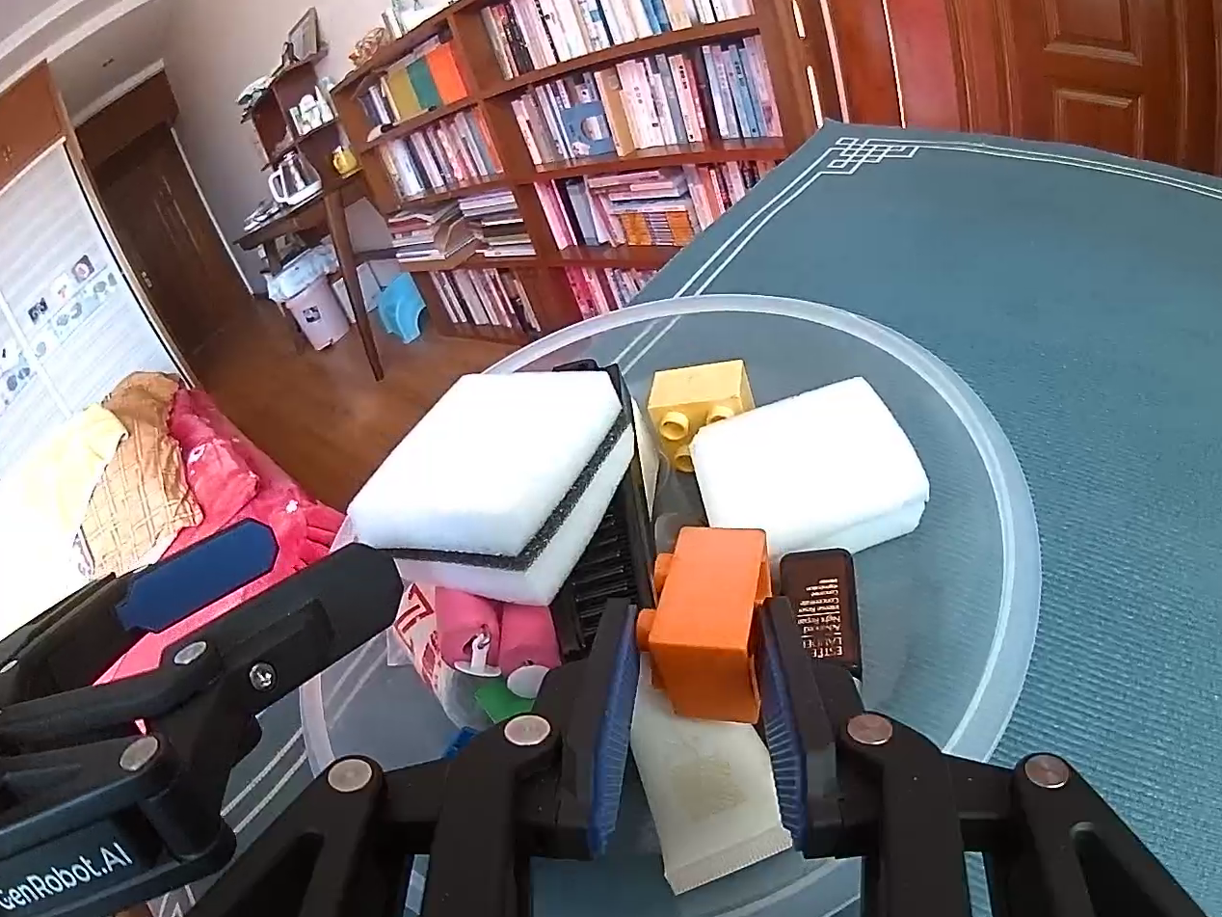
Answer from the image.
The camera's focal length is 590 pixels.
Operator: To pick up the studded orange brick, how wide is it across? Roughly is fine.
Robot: 2 cm
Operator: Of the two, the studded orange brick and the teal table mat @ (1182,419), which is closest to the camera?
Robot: The studded orange brick, it seems.
